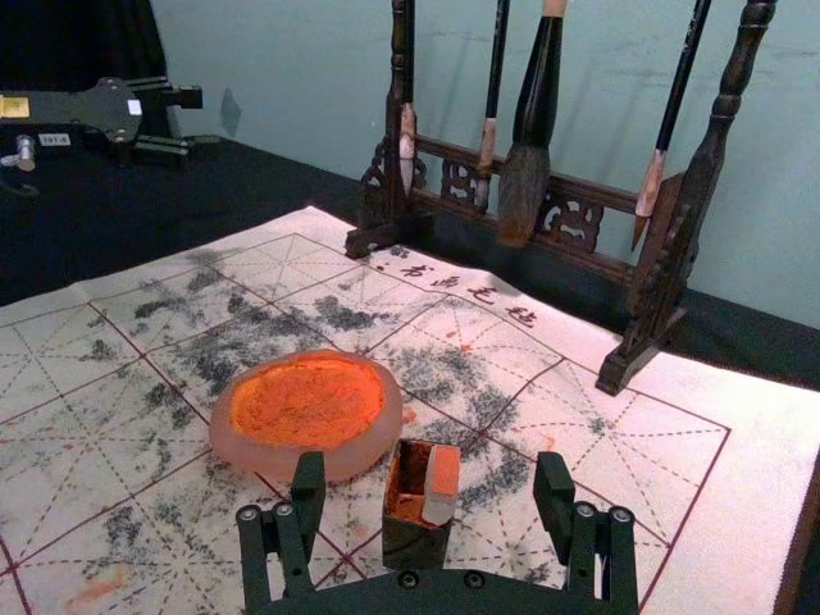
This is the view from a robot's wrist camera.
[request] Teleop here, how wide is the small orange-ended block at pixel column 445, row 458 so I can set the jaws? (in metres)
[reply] 0.011 meters
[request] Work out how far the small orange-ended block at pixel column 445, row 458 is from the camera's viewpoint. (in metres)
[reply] 0.182 meters
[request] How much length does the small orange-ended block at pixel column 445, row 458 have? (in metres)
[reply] 0.028 meters
